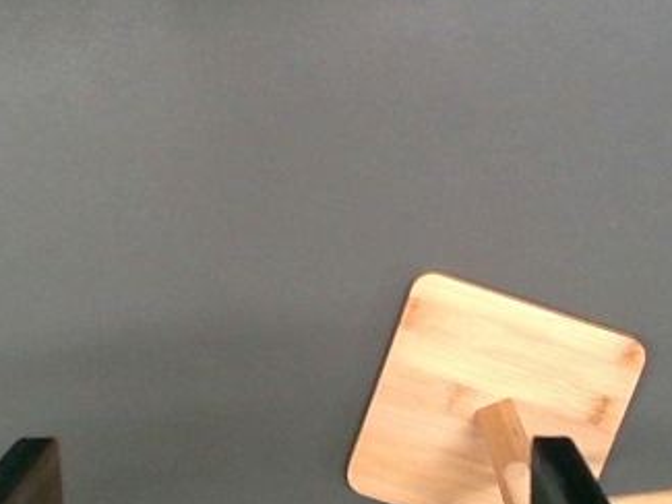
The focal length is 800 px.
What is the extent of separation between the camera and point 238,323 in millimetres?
549

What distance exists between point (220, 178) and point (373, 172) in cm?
10.1

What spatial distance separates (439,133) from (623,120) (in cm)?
11.9

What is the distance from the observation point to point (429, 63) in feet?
1.667

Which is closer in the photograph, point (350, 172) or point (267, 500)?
point (350, 172)

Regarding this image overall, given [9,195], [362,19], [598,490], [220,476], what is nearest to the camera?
[598,490]

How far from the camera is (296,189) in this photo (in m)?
0.528

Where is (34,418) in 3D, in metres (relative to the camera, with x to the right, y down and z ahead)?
(-0.211, 0.116, 0.569)

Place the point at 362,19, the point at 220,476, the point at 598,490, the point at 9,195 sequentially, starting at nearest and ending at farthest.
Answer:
the point at 598,490 < the point at 362,19 < the point at 9,195 < the point at 220,476

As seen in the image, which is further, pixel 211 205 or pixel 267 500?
pixel 267 500

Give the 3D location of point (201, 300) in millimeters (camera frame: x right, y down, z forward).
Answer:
(-91, 32, 546)

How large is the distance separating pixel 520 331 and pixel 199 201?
0.750 feet

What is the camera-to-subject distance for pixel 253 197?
53.0cm

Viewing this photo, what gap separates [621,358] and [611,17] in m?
0.220

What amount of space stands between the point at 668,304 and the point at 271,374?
0.884ft

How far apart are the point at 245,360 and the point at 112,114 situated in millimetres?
188

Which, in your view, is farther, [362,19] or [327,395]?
[327,395]

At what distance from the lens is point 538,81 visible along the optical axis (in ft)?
1.667

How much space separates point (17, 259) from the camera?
0.546 metres

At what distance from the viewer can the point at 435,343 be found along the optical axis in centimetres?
53.9

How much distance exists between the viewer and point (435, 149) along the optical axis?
1.704ft

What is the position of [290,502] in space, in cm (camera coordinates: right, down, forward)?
(-3.2, 17.4, 57.4)

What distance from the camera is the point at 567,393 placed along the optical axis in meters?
0.537
